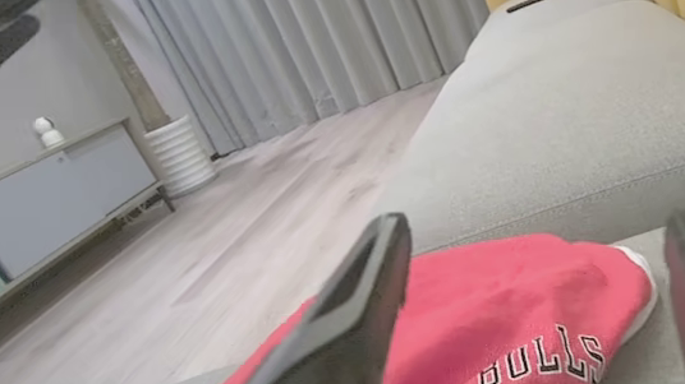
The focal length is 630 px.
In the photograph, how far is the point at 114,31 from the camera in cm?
370.2

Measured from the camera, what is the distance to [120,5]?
412.9 centimetres

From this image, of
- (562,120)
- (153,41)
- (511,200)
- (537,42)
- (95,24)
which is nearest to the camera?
(511,200)

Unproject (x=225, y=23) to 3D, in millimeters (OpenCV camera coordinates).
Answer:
(-676, -1024, 4150)

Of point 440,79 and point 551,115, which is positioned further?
point 440,79

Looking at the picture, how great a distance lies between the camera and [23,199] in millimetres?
2698

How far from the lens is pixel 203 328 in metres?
1.756

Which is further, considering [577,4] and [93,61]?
[93,61]

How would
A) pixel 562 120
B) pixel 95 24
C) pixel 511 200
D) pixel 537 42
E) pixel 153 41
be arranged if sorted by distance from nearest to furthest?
pixel 511 200 < pixel 562 120 < pixel 537 42 < pixel 95 24 < pixel 153 41

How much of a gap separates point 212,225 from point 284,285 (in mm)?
1062

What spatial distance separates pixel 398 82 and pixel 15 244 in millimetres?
2182

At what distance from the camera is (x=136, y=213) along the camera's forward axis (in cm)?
365.3

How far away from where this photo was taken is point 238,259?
2174mm

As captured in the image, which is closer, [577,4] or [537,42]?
[537,42]

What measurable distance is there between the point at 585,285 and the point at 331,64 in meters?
3.872

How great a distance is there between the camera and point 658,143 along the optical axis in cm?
58.6

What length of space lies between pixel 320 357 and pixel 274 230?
2.225 m

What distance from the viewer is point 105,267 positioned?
9.507 ft

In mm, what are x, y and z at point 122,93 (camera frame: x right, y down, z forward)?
(-1156, -540, 3895)

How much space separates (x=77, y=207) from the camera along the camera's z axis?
9.572 feet

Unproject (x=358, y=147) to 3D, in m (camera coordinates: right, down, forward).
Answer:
(0.077, -0.202, 2.956)

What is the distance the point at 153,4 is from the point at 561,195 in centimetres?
401.4

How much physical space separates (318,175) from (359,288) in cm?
269.5
